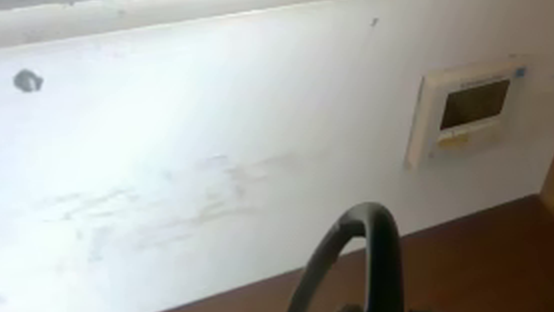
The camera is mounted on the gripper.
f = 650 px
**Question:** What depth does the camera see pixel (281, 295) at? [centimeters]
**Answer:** 77 centimeters

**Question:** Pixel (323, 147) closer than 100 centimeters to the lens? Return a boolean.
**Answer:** true

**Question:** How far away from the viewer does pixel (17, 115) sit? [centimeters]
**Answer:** 51 centimeters

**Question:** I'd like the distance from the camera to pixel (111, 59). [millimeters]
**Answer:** 503 millimeters

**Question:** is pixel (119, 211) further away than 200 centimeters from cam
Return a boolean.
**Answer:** false

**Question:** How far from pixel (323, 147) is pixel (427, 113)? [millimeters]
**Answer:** 112 millimeters

